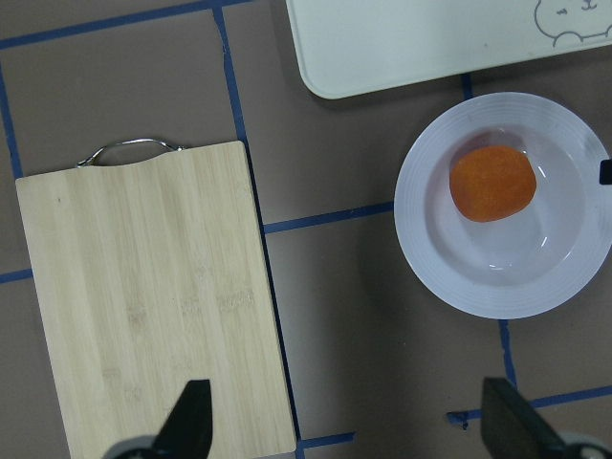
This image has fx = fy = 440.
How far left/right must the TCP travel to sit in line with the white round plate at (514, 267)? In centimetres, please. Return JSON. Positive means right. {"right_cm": 20.0}
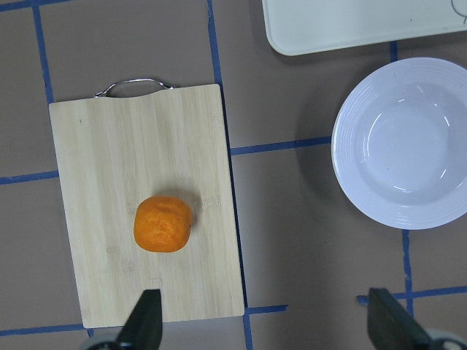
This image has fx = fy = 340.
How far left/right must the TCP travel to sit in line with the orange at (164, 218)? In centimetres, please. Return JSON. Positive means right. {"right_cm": -10.2}
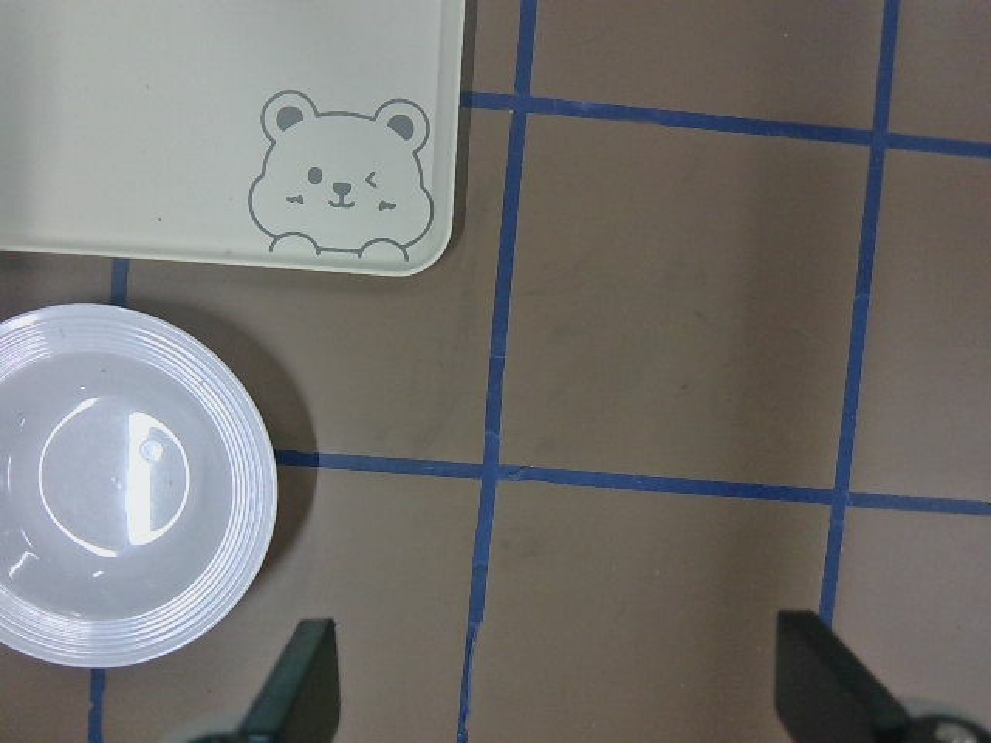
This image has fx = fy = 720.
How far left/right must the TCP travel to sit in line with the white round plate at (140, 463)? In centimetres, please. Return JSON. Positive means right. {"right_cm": -24.2}
